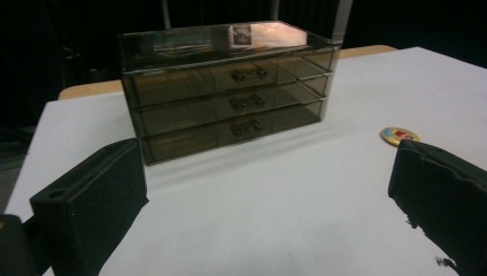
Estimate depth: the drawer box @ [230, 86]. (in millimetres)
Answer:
258 millimetres
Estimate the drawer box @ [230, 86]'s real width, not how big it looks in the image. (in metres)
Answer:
0.230 metres
